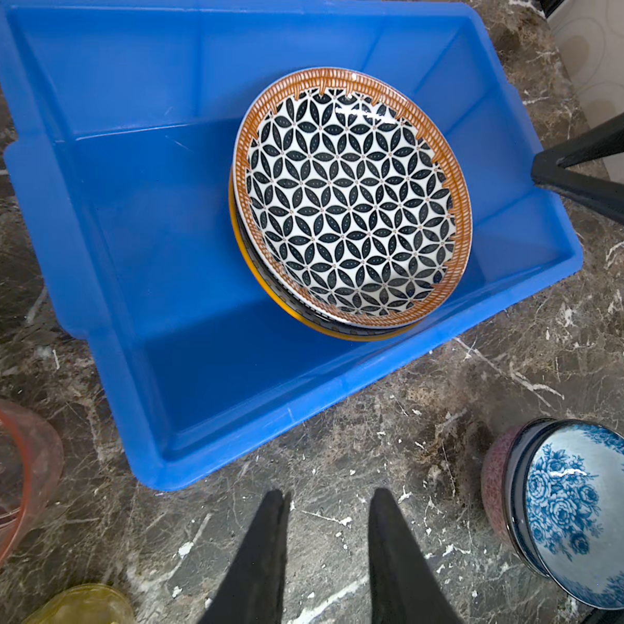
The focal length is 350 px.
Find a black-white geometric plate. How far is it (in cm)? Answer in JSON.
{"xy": [350, 187], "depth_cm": 30.6}
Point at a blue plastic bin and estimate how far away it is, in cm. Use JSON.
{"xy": [131, 83], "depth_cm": 23.4}
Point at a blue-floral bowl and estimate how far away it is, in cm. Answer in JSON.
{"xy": [596, 516], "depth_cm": 29.5}
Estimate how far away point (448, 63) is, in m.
0.342
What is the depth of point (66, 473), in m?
0.220
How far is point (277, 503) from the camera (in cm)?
8.7
